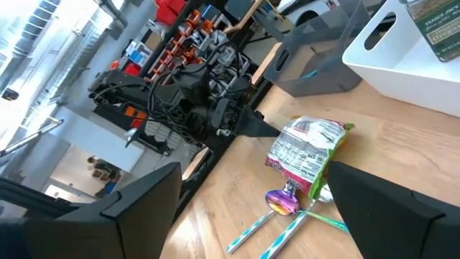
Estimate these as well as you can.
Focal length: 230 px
Q1. If the arm reached for the image centre instead of the white bin at (387, 71), which way would it need to shift to reach the white bin at (387, 71), left or right?
A1. Right.

Q2. The white bin at (387, 71) should sit in the middle of the final image. Trimming is not allowed, only adding canvas: which side, left or right?
A2. Right.

Q3. Would nudging the green-lidded spice jar a little to the left in the camera's view make the gap between the green-lidded spice jar and the gripper smaller or larger?
A3. Smaller.

Q4. If one sentence says the green-lidded spice jar is not left of centre and another says the green-lidded spice jar is not right of centre, which sentence is wrong, the first or the second?
A4. The second.

